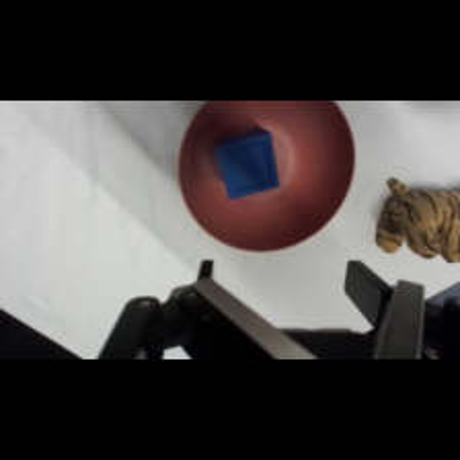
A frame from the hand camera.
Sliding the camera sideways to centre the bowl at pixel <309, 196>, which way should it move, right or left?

Right

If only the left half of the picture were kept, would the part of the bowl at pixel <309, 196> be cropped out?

Yes

